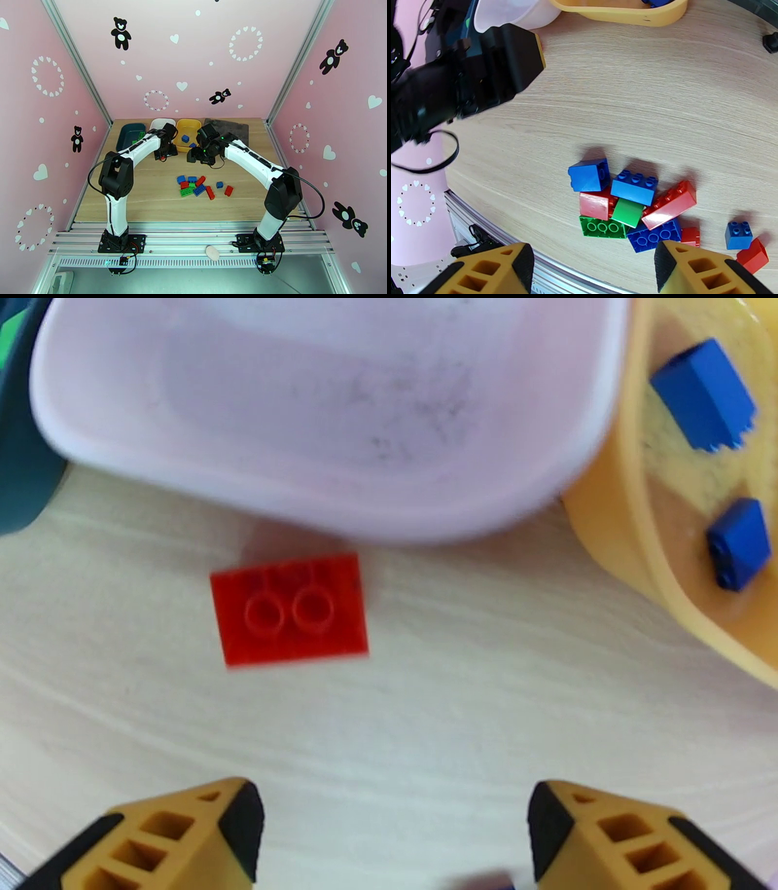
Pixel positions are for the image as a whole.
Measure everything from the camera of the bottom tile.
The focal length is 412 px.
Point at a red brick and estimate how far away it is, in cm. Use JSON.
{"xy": [289, 610], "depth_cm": 12.4}
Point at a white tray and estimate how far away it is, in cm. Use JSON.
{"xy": [390, 526], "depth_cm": 7.6}
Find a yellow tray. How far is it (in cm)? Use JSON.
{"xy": [621, 540], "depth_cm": 9.4}
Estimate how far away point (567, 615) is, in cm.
15.0
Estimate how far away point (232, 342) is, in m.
0.12
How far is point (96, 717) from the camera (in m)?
0.15
